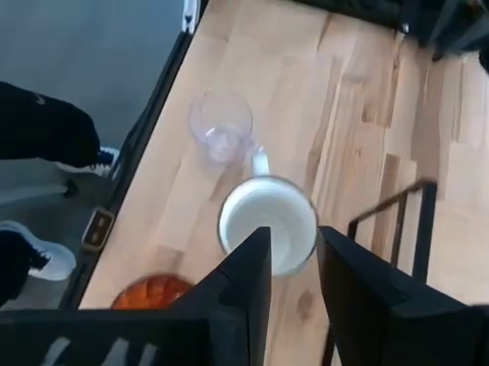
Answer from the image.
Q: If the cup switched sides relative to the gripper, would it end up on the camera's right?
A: yes
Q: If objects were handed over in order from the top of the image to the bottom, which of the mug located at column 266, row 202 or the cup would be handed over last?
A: the mug
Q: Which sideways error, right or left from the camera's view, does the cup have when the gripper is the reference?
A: left
